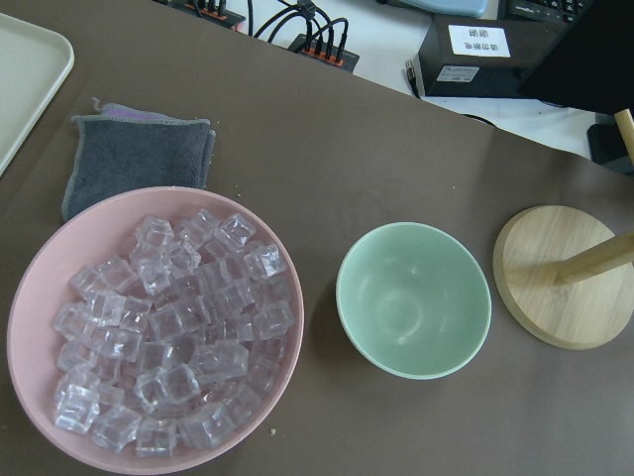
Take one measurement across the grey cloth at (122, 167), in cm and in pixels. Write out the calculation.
Actual size ≈ 12.5 cm
Opposite edges: (74, 166), (207, 169)
Size in the image = sqrt((207 - 74)^2 + (169 - 166)^2) = 133 px
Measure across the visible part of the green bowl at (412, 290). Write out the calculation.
Actual size ≈ 13.4 cm
Opposite edges: (355, 242), (471, 358)
Size in the image = sqrt((471 - 355)^2 + (358 - 242)^2) = 164 px
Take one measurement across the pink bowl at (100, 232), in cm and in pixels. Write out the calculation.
Actual size ≈ 19.5 cm
Opposite edges: (8, 331), (301, 331)
Size in the image = 301 - 8 = 293 px
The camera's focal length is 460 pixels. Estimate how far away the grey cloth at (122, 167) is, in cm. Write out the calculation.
Depth = focal length * actual size / size in the image = 460 * 12.5 / 133 = 43.2 cm
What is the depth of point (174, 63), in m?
0.50
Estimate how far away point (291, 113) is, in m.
0.50
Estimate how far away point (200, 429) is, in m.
0.30
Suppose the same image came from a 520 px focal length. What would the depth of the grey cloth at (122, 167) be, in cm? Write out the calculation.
Depth = focal length * actual size / size in the image = 520 * 12.5 / 133 = 48.9 cm
